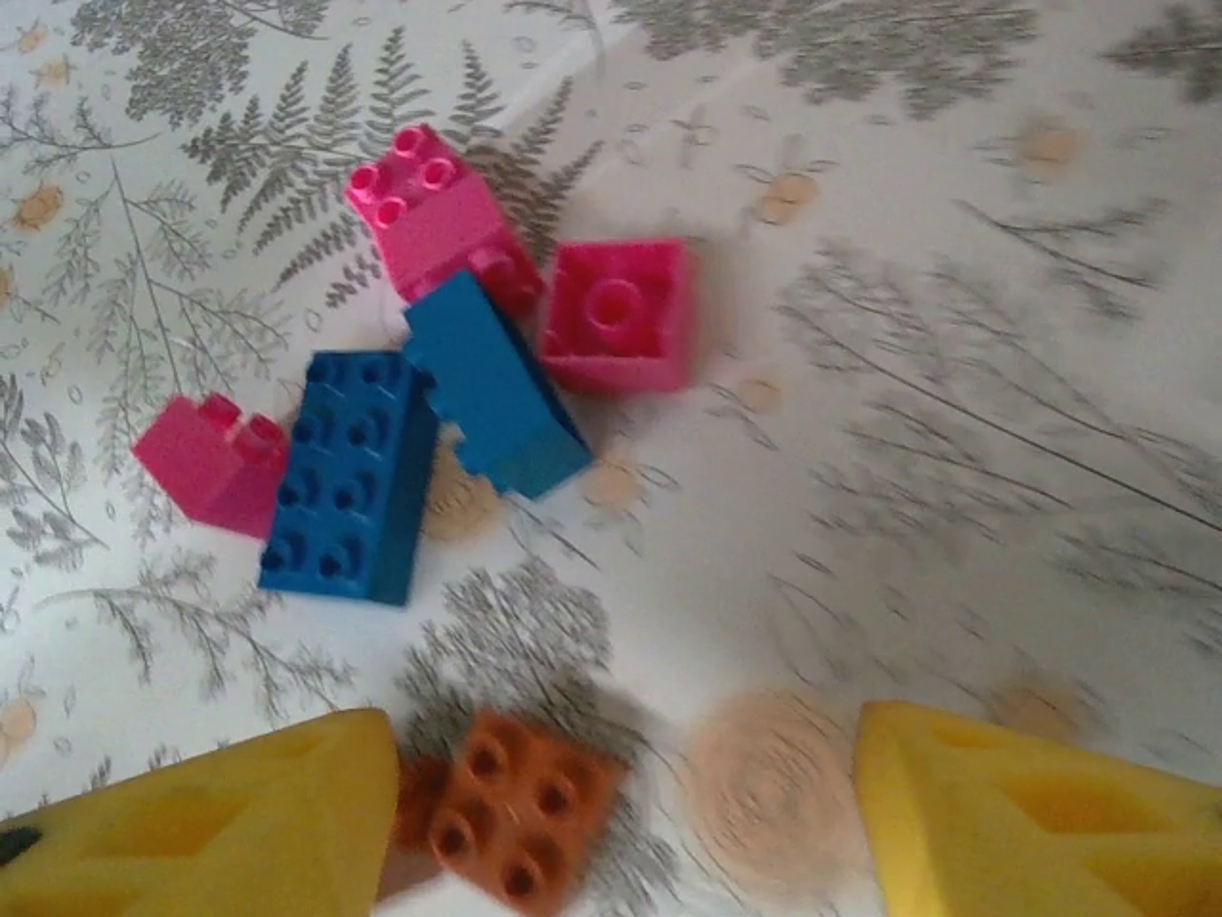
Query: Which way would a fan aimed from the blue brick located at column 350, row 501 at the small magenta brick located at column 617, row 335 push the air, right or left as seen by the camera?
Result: right
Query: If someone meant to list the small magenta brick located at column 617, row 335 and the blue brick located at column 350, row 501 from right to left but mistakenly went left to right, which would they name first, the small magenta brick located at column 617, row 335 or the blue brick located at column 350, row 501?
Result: the blue brick
